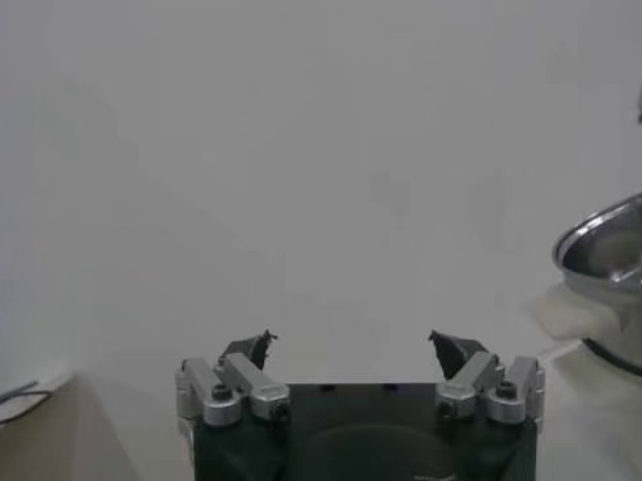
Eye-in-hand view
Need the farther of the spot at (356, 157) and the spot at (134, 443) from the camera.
spot at (134, 443)
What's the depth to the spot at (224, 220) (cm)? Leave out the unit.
62.9
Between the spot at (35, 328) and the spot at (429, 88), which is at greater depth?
spot at (35, 328)
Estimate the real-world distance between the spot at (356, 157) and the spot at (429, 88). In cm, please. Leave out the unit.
13.5
